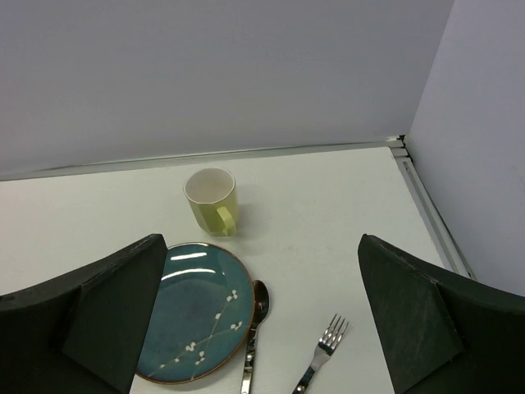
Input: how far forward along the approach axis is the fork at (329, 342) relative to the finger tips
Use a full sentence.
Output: Moving straight along its axis, the tool tip reaches the level of the fork at (329, 342) after 6.0 cm.
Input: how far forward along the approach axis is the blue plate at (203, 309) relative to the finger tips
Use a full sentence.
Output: Moving straight along its axis, the tool tip reaches the level of the blue plate at (203, 309) after 10.9 cm.
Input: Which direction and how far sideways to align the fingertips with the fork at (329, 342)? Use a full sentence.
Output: For the fingers to line up with the fork at (329, 342), the hand should shift 9.8 cm to the right.
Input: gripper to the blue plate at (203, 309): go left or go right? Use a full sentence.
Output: Relative to the gripper, the blue plate at (203, 309) is on the left.
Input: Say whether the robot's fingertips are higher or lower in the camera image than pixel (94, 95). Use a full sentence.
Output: The robot's fingertips are lower in the camera image.
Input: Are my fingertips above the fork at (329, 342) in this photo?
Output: Yes.
